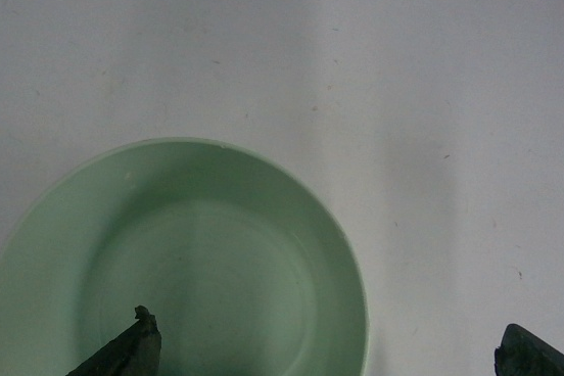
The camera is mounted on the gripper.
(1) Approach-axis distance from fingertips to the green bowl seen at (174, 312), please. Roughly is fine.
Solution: ~0.05 m
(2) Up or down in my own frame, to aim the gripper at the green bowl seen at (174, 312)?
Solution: down
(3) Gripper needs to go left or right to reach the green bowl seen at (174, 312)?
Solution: left
